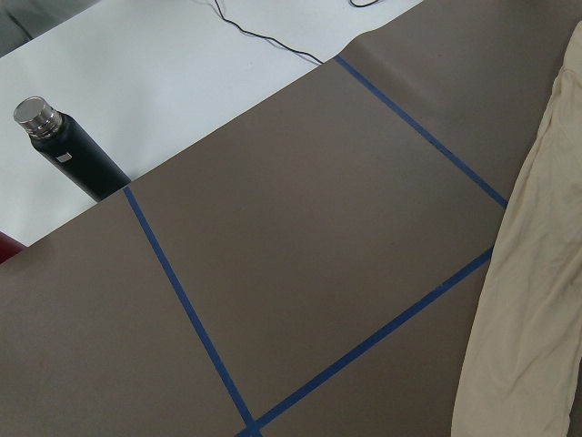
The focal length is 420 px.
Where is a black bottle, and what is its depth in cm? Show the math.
Position in the image: (57, 136)
Edges: (53, 164), (85, 132)
Size in the image = sqrt((85 - 53)^2 + (164 - 132)^2) = 45 px
Actual size: about 6.5 cm
Distance = focal length * actual size / size in the image = 420 * 6.5 / 45 = 60.7 cm
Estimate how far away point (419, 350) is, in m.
0.470
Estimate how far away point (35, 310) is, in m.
0.576
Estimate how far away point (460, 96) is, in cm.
61.9
